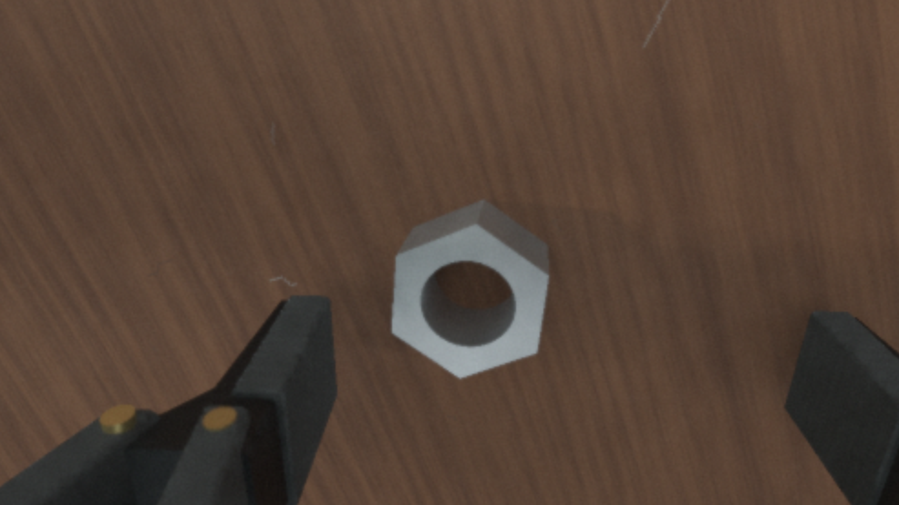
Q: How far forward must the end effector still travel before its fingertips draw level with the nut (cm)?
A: 0.7 centimeters
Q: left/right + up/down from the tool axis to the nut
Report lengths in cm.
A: left 2.4 centimeters, then up 0.3 centimeters
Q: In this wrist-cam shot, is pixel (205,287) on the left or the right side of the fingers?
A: left
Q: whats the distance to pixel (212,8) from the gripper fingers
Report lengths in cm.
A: 10.8 centimeters
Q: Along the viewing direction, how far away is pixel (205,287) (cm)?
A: 14.7 centimeters
